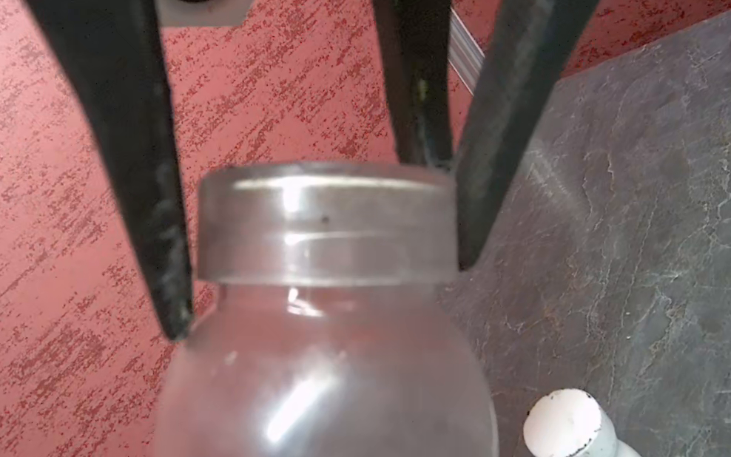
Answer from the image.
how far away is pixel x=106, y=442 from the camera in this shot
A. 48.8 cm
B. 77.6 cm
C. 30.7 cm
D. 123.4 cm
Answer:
A
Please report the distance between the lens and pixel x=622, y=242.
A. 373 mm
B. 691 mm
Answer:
A
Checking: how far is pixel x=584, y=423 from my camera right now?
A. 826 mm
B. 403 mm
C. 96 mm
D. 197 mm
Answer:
D
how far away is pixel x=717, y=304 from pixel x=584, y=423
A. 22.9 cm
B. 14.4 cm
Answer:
B
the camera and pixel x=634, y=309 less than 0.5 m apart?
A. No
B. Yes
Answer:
B
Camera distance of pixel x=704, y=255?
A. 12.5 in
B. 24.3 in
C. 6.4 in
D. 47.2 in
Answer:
A
